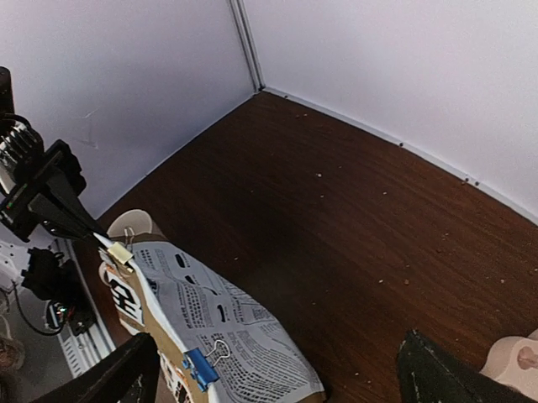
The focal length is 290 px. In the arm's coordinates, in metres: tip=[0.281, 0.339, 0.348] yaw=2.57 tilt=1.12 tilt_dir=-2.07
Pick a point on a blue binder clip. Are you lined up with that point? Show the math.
Blue binder clip: at (204, 374)
Going straight down, the gripper lands at: (306, 380)
Gap right in the image ≈ -0.055 m
Gap up in the image ≈ -0.003 m
Image right, in the arm's axes = (cos(yaw), sin(yaw)) = (cos(2.57), sin(2.57)) = (-0.841, 0.541)
Image up, in the arm's axes = (-sin(yaw), cos(yaw)) = (-0.541, -0.841)
Move = gap right × image right + gap up × image up = -0.055 × (-0.841, 0.541) + (-0.003) × (-0.541, -0.841) = (0.048, -0.027) m
Goal = tip + move = (0.281, 0.339) + (0.048, -0.027) = (0.329, 0.312) m
Distance to move = √(0.048² + (-0.027)²) = 0.055 m
Lined up (within 0.02 m)? 0.055 ≥ 0.02, so no
